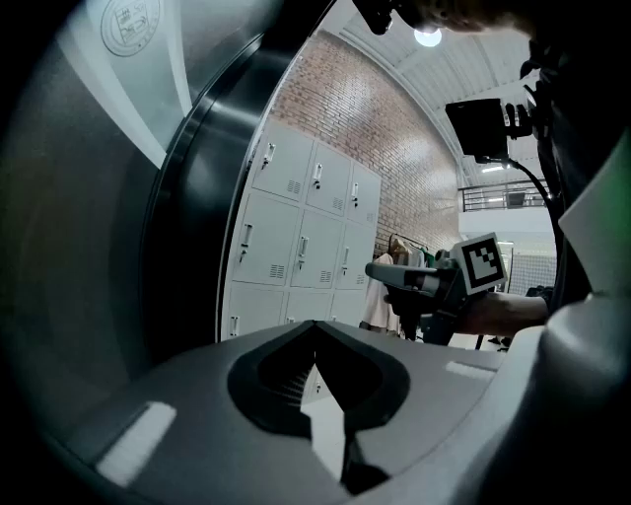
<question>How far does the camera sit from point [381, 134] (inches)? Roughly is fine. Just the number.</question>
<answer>68</answer>
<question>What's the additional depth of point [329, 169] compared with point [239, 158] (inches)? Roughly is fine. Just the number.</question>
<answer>15</answer>
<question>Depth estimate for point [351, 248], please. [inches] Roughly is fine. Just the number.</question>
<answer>37</answer>
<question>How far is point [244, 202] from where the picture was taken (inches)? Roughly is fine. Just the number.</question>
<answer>25</answer>
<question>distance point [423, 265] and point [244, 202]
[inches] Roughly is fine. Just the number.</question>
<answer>68</answer>
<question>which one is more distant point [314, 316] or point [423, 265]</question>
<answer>point [423, 265]</answer>
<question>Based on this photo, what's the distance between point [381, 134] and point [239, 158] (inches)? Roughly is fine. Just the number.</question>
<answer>88</answer>
